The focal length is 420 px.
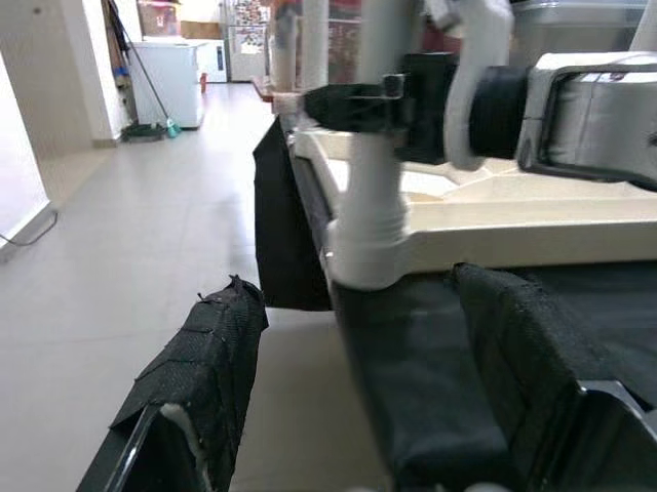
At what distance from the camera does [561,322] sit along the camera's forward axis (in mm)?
69

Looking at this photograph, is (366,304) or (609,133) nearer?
(609,133)

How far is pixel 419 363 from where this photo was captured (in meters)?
0.225

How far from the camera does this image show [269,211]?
885 millimetres

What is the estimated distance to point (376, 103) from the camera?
218 mm

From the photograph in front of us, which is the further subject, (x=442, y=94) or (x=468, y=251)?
(x=468, y=251)

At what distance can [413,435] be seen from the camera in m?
0.184

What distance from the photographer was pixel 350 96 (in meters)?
0.226

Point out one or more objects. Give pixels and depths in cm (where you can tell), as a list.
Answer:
- white appliance (169,77)
- socket (364,246): 27.6 cm

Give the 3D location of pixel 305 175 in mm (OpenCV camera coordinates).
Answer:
(-30, -82, 502)

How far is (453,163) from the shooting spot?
0.681 ft

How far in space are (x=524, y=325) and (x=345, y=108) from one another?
183 mm

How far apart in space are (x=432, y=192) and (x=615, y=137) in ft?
0.875

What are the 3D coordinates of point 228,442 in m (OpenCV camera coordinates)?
(-0.018, 0.036, 0.075)

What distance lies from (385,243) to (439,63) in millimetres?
116

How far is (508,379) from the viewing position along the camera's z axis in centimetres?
7.5

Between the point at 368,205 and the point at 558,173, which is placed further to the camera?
the point at 368,205

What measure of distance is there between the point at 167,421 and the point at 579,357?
62 mm
